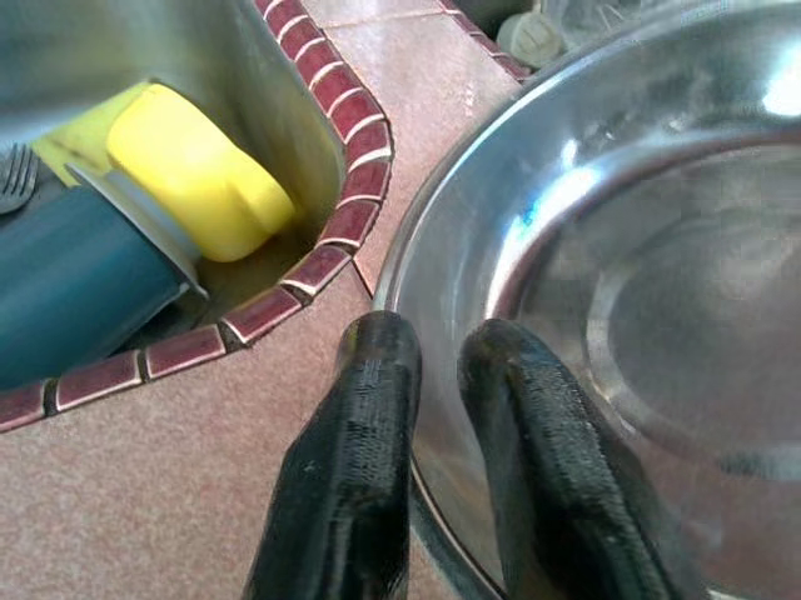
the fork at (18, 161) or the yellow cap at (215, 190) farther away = The fork.
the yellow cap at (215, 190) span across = 4.9 cm.
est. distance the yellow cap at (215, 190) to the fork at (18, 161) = 21.1 cm.
